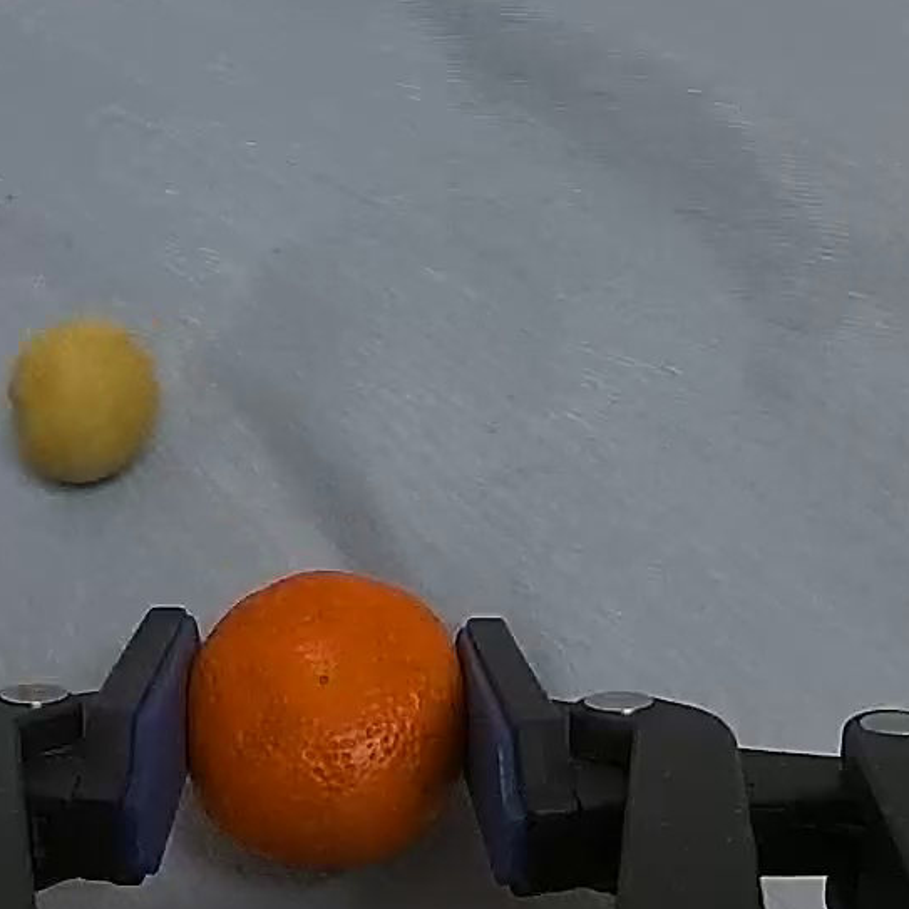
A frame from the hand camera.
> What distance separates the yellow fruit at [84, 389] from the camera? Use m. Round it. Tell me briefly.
Along the camera's viewing axis, the yellow fruit at [84, 389] is 0.20 meters out.
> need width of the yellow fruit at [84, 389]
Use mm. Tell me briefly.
The yellow fruit at [84, 389] is approximately 24 millimeters in width.
